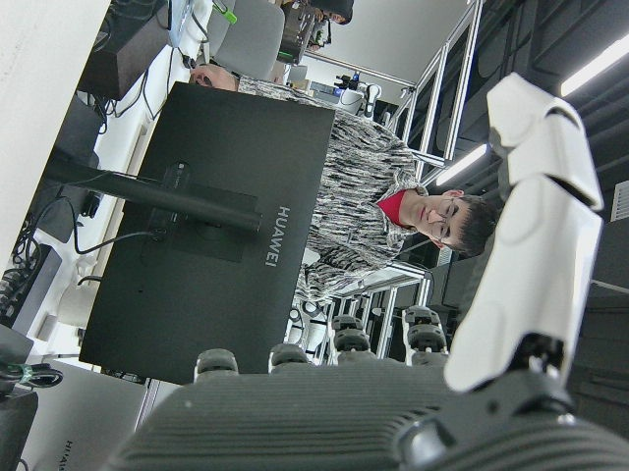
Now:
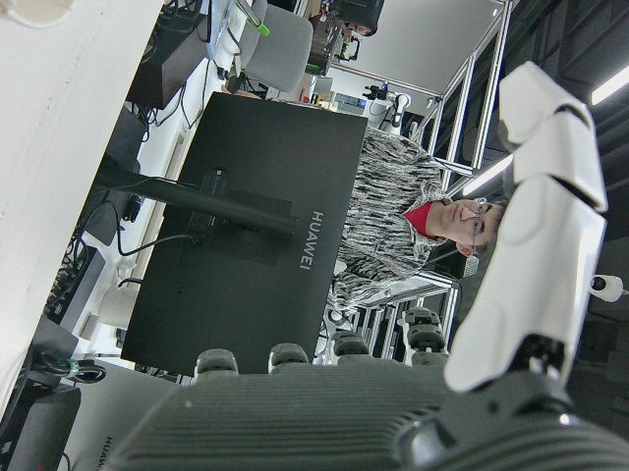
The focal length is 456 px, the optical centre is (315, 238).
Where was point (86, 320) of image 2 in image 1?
[43, 320]
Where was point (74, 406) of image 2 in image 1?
[29, 411]
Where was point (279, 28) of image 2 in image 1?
[249, 15]
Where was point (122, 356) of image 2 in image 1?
[80, 358]
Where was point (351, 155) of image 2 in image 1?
[319, 148]
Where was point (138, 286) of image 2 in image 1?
[97, 284]
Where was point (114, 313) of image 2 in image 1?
[74, 312]
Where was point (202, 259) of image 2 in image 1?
[164, 256]
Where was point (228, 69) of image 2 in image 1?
[194, 57]
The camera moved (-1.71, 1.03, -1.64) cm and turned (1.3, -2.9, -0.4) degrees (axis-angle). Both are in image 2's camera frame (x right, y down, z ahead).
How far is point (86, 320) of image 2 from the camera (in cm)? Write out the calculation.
Match in image 1: (43, 320)
Lens distortion: small
With the camera's turn undone = (43, 320) rotated by (-1.3, 2.9, 0.4) degrees = (72, 326)
Disparity in x = 72 - 86 = -14 px
Pixels from centre = 72 - 315 = -243 px
Depth = (focal length * move right - pixels from centre * move ahead) / disparity = (456 * (-1.71) - (-243) * (-1.64)) / (-14) = (-779.76 - 398.52) / (-14) = -1178.28 / (-14) = 84.2 cm
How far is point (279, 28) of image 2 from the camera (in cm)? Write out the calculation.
Match in image 1: (249, 15)
Lens distortion: small
With the camera's turn undone = (249, 15) rotated by (-1.3, 2.9, 0.4) degrees = (274, 29)
Disparity in x = 274 - 279 = -5 px, too small to triangulate
Estimated depth ≈ 207.4 cm
